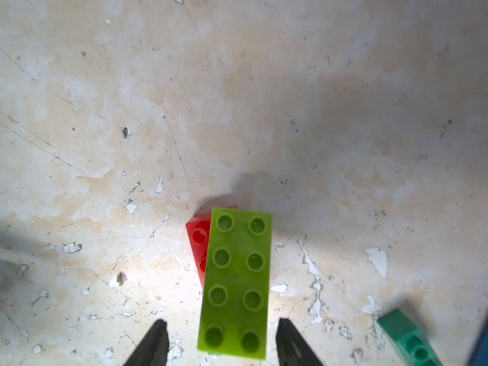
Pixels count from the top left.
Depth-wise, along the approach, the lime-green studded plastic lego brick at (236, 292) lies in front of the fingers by 0.5 inches.
